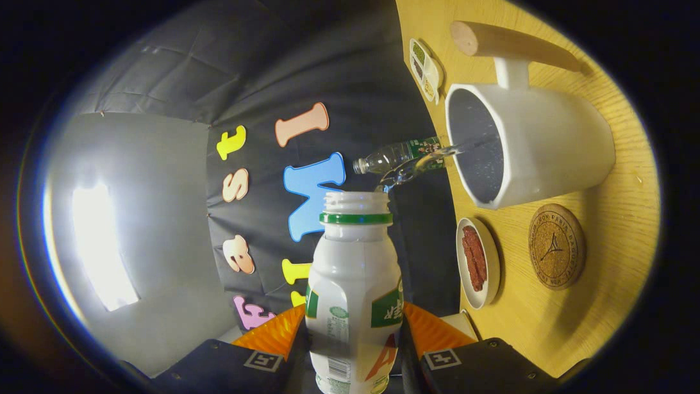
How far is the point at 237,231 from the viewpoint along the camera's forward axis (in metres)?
0.97

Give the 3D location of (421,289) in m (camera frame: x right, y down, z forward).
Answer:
(0.259, 0.379, 0.660)

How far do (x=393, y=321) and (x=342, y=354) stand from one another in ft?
0.12

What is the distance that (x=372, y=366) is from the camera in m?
0.08

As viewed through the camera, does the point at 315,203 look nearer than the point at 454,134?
No

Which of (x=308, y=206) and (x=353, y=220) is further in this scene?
(x=308, y=206)

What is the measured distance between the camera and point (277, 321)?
3.72 inches

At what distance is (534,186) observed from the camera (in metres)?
0.07

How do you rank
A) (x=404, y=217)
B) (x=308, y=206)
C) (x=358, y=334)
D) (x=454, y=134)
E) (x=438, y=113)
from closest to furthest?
(x=358, y=334) < (x=454, y=134) < (x=438, y=113) < (x=404, y=217) < (x=308, y=206)

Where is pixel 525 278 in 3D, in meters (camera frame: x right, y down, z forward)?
(0.248, 0.123, 0.197)

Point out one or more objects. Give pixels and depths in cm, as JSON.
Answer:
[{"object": "bottle", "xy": [354, 300], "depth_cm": 8.6}]

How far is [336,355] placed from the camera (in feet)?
0.28

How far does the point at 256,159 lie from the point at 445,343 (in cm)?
105.1

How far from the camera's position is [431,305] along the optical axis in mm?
640

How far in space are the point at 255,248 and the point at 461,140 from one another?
1.02 meters

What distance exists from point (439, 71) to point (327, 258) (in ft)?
1.36

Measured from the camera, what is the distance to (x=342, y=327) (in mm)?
84

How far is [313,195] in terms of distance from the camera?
32.82 inches
